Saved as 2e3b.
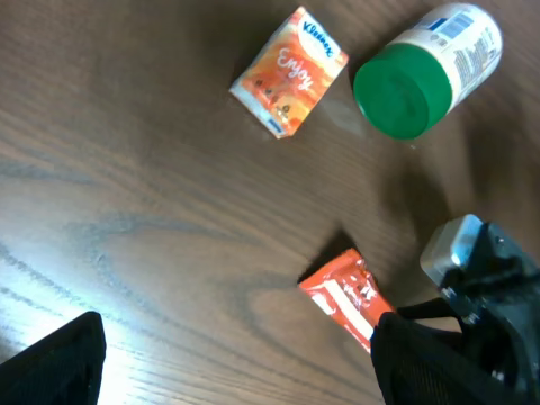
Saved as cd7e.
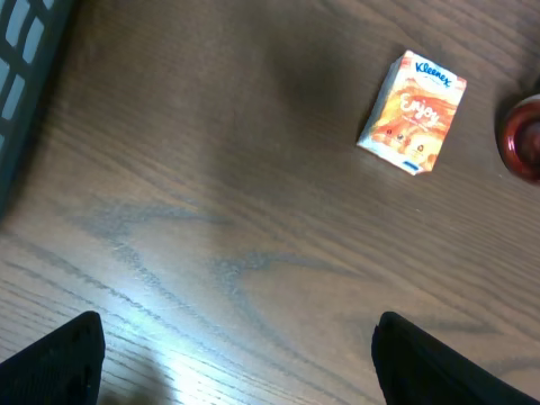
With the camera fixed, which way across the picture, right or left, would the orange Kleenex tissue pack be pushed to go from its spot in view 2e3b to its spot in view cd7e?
right

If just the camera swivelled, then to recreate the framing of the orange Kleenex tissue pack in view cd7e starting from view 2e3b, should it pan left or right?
left

